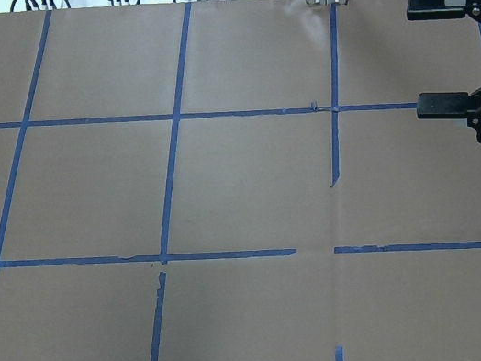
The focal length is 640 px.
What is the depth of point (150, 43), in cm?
105.4
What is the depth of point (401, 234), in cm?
88.7
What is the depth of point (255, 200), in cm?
92.0
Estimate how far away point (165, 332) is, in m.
0.849
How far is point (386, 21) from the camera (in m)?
1.047
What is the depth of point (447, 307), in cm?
84.0
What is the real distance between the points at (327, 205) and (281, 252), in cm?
9.5
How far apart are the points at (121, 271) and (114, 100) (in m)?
0.297
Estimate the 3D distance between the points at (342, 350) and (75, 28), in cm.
72.2
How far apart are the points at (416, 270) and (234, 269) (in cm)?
24.7
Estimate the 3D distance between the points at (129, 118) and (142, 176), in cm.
11.3
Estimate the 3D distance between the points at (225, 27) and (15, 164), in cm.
39.9
